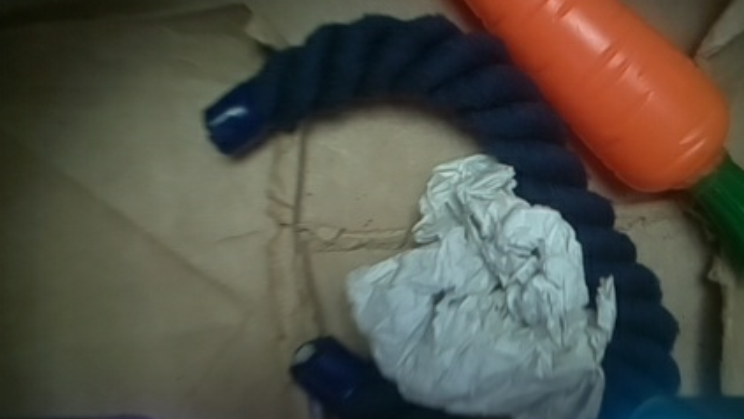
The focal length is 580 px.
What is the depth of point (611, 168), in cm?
13.3
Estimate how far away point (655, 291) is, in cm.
13.0
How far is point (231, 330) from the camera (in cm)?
14.2
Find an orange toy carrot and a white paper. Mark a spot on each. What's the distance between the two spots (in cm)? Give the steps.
Orange toy carrot: pixel (576, 37), depth ≈ 12.3 cm
White paper: pixel (489, 293), depth ≈ 11.5 cm
Gap in the image plane ≈ 5.8 cm
Depth gap = 12.3 − 11.5 = 0.8 cm
Straight-line distance = √(gap in the image plane² + depth gap²) = √(5.8² + 0.8²) = 5.9 cm
